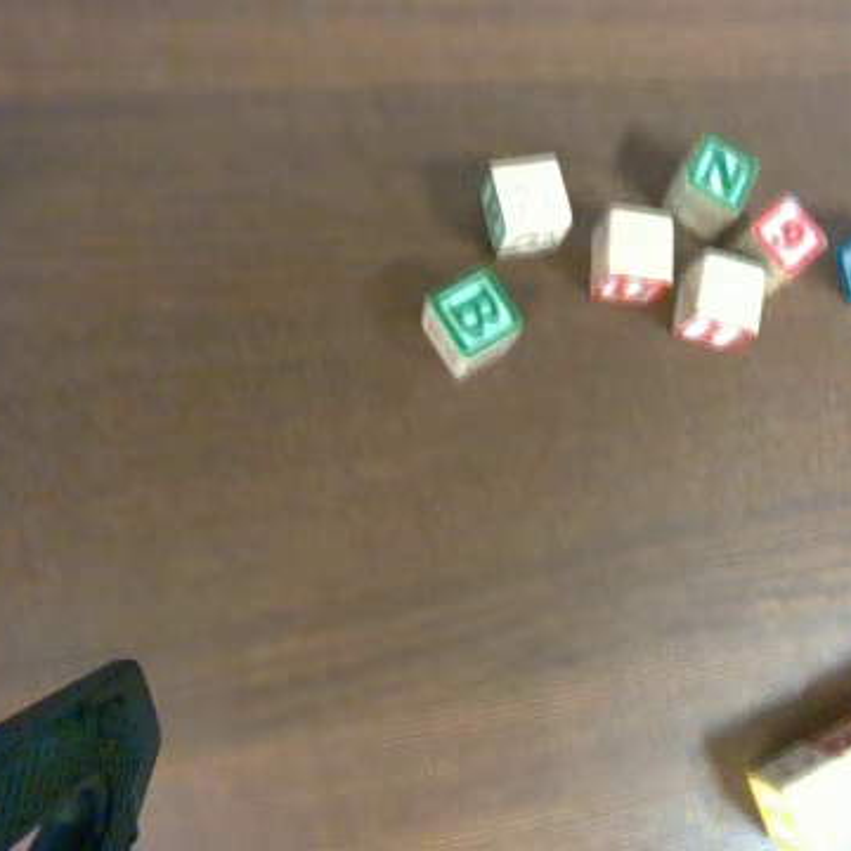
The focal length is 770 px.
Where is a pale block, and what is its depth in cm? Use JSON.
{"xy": [525, 204], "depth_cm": 33.0}
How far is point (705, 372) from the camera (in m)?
0.368
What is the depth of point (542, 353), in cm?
35.1
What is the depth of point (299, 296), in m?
0.332
